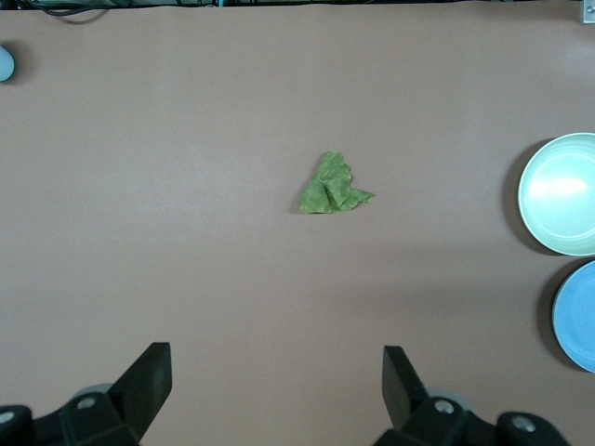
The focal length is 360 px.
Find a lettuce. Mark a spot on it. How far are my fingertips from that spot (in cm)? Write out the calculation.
Where the fingertips would meet: at (277, 363), depth ≈ 16.4 cm
Lettuce: at (331, 187), depth ≈ 58.7 cm
Forward = object depth − fingertip depth = 58.7 − 16.4 = 42.3 cm
Right of the fingertips ≈ 6.1 cm
Down from the fingertips ≈ -12.7 cm
Distance = √(forward² + right² + down²) = √(42.3² + 6.1² + (-12.7)²) = 44.6 cm
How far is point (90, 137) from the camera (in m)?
0.610
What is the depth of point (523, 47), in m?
0.593
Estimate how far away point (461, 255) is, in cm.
60.1
